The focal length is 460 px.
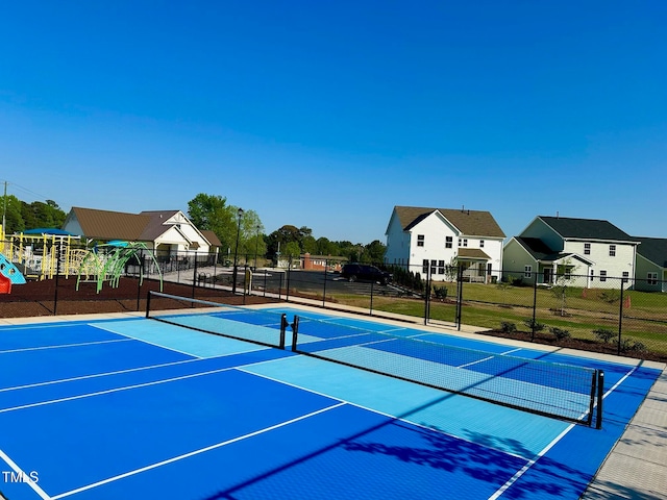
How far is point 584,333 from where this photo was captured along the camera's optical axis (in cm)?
2039

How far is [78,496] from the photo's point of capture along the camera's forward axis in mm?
5234

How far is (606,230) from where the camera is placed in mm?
57781

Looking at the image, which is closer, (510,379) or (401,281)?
(510,379)

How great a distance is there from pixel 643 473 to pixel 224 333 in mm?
12692

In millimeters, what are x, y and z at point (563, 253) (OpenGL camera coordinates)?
(26728, -424, -53156)

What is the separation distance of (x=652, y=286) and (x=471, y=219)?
22456mm

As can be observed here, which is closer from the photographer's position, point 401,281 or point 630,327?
point 630,327

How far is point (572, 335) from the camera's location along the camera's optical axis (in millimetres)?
19641

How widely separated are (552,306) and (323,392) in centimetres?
2770

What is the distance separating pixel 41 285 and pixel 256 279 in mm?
19824

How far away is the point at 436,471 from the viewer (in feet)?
20.8

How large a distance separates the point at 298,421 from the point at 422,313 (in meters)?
17.8

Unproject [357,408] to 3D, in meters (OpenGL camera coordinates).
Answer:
(0.47, -3.06, -8.79)

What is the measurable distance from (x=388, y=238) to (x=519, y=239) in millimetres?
17204

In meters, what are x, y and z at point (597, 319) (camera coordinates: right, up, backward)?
(15.35, -4.03, -26.55)

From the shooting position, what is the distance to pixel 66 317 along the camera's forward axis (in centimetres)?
1822

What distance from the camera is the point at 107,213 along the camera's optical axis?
192 ft

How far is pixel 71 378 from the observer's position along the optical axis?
389 inches

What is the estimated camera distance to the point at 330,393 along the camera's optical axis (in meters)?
9.73

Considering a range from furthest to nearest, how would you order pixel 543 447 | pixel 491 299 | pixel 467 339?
pixel 491 299
pixel 467 339
pixel 543 447

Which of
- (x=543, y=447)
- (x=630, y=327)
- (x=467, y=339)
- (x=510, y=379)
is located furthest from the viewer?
(x=630, y=327)

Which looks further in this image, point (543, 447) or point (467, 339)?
point (467, 339)
